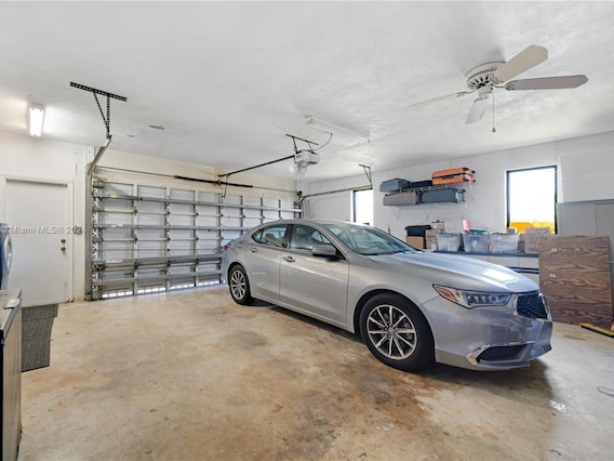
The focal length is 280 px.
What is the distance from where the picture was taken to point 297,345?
2.81 meters

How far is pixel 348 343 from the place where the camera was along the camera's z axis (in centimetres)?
291

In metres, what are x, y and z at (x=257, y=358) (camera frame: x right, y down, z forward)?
(-0.45, 1.15, 2.51)

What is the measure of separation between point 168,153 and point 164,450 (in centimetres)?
515

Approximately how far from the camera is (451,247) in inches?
212

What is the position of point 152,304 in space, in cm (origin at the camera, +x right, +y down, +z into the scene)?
(-251, 120, 443)

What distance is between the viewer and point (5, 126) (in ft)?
12.4

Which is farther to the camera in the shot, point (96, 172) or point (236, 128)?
point (96, 172)

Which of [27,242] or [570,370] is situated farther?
[27,242]

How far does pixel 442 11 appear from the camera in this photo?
6.44ft

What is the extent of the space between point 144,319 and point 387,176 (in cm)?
581

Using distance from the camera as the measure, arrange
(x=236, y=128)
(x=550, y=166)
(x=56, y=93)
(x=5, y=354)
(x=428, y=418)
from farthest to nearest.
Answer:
(x=550, y=166), (x=236, y=128), (x=56, y=93), (x=428, y=418), (x=5, y=354)

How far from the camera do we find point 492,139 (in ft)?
15.4

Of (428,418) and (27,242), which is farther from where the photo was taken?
(27,242)

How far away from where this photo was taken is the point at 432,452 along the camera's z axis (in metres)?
1.50

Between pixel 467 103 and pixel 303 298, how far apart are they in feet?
9.73

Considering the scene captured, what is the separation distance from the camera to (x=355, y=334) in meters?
3.13

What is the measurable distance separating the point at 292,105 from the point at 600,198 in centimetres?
431

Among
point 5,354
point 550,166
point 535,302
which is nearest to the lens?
point 5,354

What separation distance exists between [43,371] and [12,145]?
393 centimetres

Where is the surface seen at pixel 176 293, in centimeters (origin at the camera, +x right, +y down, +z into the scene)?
(-253, 122, 529)

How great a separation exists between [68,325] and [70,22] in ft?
10.8

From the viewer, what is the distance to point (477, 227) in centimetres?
560
